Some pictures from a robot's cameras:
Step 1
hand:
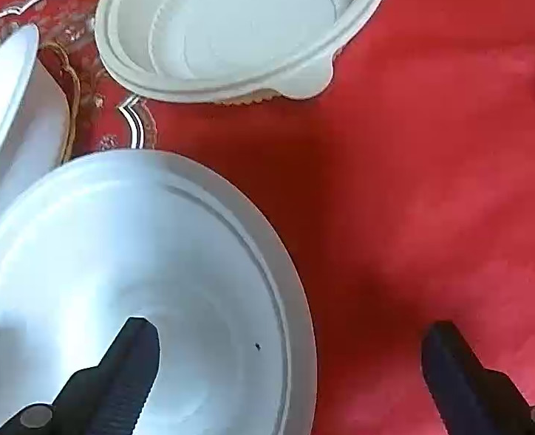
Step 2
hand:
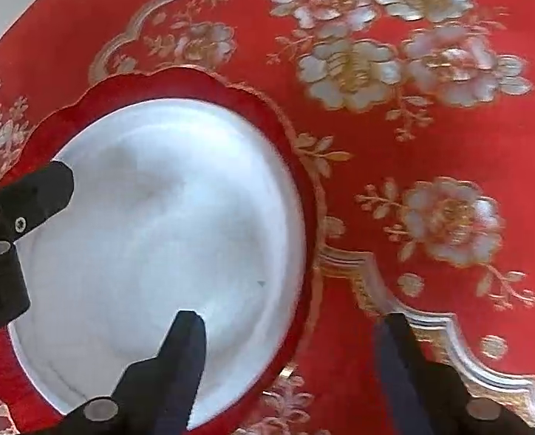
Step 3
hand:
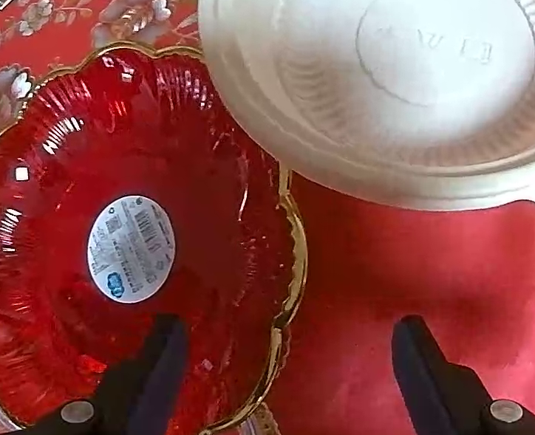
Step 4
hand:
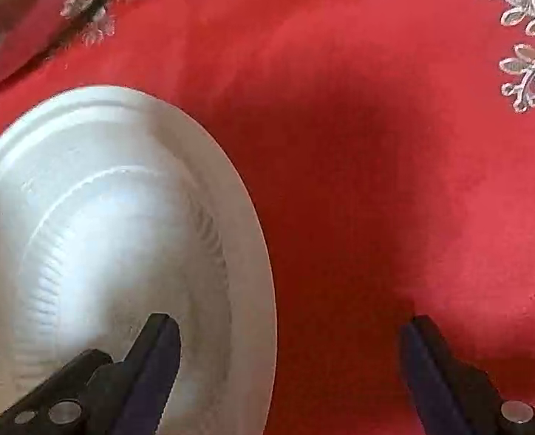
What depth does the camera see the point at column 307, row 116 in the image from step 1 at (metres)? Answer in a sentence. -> The point at column 307, row 116 in the image from step 1 is at a depth of 0.207 m.
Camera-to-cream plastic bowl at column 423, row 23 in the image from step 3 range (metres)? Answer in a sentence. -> The depth at the cream plastic bowl at column 423, row 23 in the image from step 3 is 0.158 m.
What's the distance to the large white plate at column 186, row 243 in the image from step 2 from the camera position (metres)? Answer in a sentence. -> Relative to the camera, the large white plate at column 186, row 243 in the image from step 2 sits at a depth of 0.222 m.
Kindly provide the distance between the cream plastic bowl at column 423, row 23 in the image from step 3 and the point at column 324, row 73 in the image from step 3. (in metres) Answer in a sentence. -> The real-world distance between the cream plastic bowl at column 423, row 23 in the image from step 3 and the point at column 324, row 73 in the image from step 3 is approximately 0.045 m.
